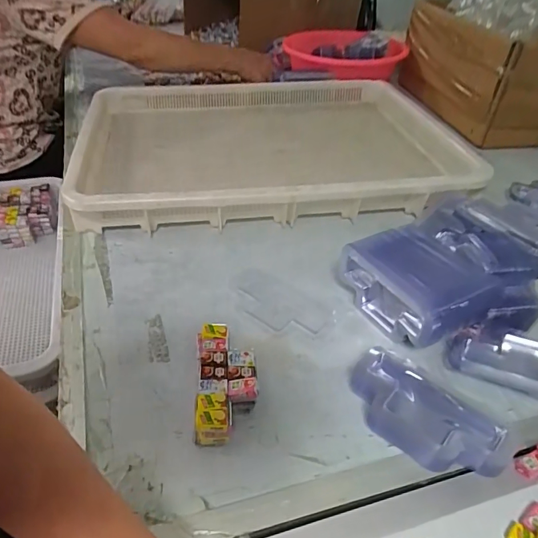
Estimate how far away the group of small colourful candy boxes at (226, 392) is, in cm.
41.2
